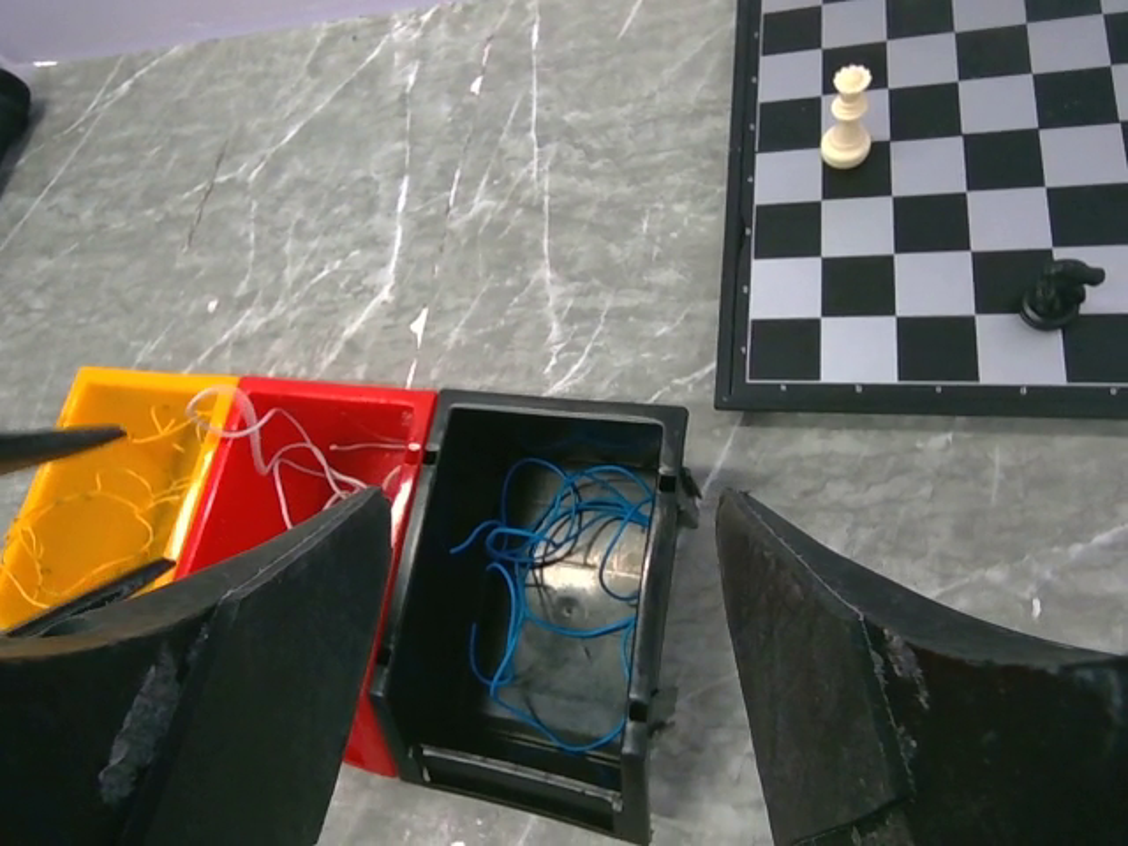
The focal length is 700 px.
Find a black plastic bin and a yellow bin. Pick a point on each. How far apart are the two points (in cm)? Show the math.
Black plastic bin: pixel (455, 741), depth ≈ 32.5 cm
Yellow bin: pixel (111, 510), depth ≈ 41.4 cm
Offset in the image plane ≈ 24.4 cm
Depth offset = 41.4 - 32.5 = 8.9 cm
Total distance = √(offset in the image plane² + depth offset²) = √(24.4² + 8.9²) = 26.0 cm
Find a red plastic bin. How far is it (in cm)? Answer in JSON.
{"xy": [339, 415], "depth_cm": 36.9}
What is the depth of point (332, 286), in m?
0.479
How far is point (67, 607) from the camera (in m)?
0.229
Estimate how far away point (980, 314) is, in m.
0.332
